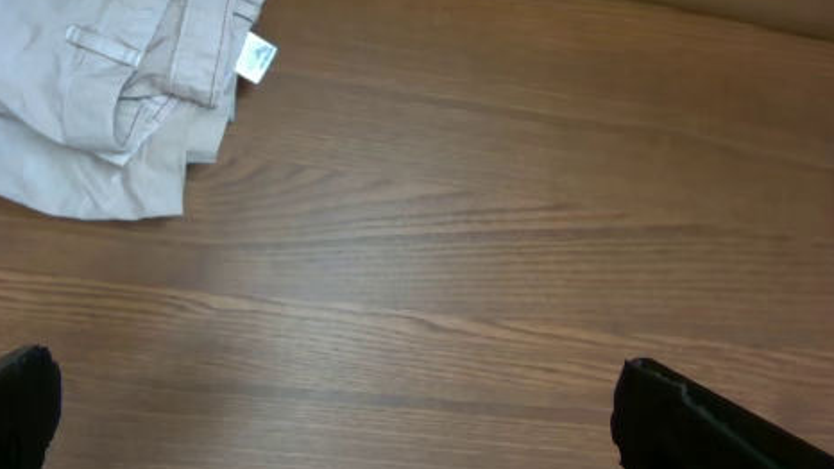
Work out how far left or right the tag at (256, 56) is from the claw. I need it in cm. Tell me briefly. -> It comes to 7.2 centimeters to the left.
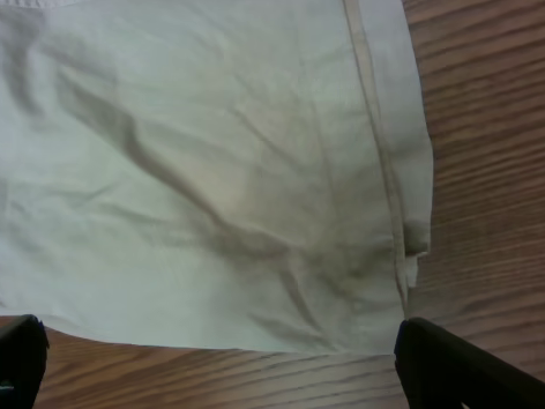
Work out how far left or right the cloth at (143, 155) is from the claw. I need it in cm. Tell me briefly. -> It comes to 5.4 centimeters to the left.
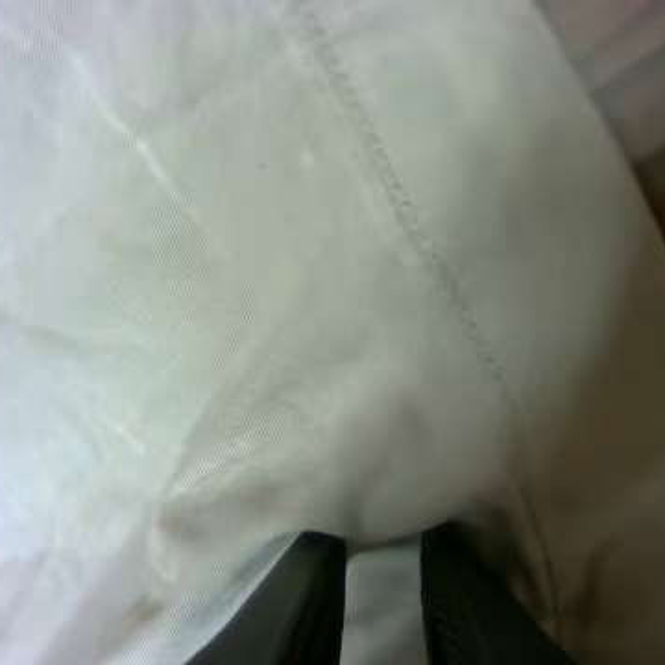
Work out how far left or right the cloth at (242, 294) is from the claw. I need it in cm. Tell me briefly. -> It comes to 2.2 centimeters to the left.
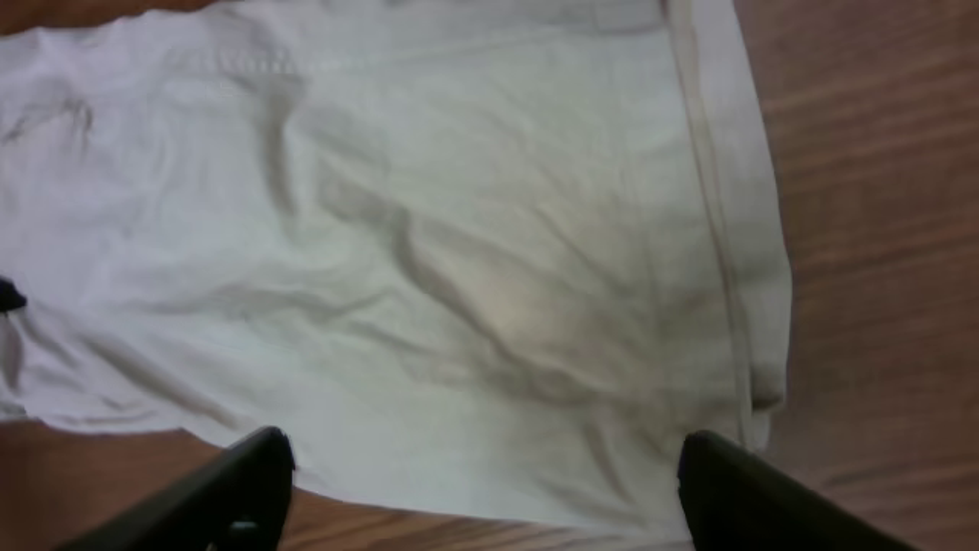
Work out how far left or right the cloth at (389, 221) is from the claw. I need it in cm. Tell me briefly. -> It comes to 5.3 centimeters to the left.
